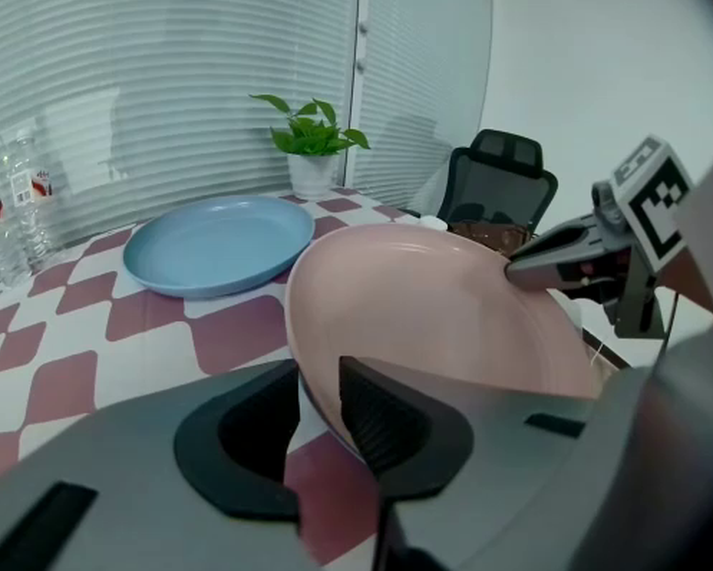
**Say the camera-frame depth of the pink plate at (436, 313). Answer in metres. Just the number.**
0.192

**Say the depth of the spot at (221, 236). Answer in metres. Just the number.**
0.266

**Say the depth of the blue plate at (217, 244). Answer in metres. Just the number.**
0.250

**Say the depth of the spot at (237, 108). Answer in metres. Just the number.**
0.306

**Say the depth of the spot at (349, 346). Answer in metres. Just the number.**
0.153

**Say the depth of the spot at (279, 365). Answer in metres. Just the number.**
0.095

